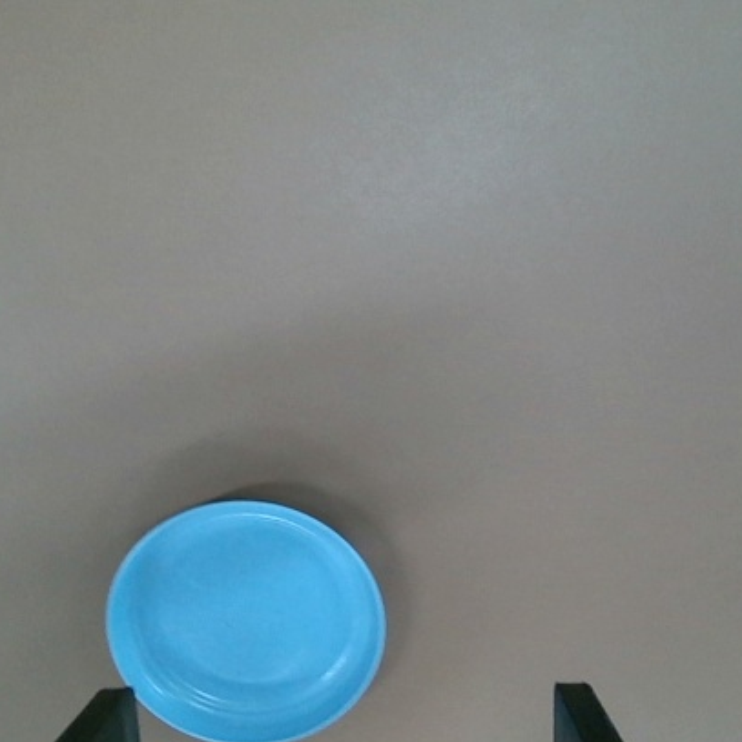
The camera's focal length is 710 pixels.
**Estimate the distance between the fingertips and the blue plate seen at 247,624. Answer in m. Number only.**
0.387

